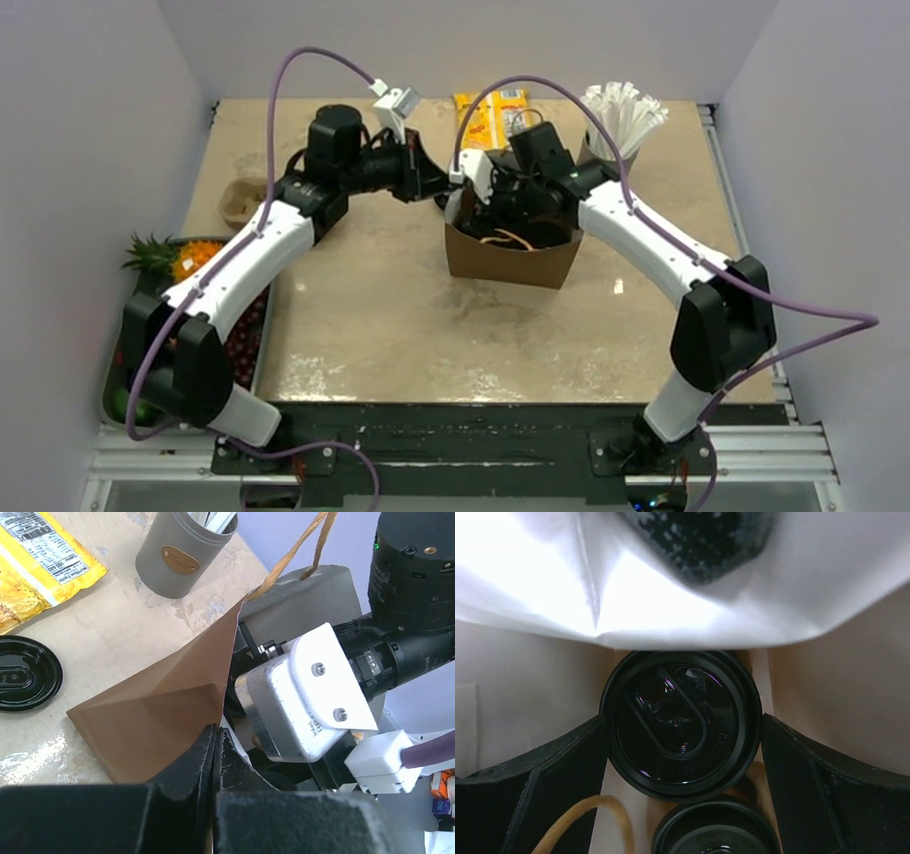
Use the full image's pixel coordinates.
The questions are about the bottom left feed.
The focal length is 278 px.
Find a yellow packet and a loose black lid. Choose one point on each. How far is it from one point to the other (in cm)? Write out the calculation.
Yellow packet: pixel (36, 569), depth ~ 34.6 cm
Loose black lid: pixel (24, 672), depth ~ 31.7 cm
Difference in the image plane ~ 13.2 cm
Depth difference = 34.6 - 31.7 = 2.9 cm
Straight-line distance = sqrt(difference in the image plane**2 + depth difference**2) = sqrt(13.2**2 + 2.9**2) = 13.5 cm
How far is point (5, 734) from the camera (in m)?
0.299
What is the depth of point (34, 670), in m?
0.321
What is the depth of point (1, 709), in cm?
28.7
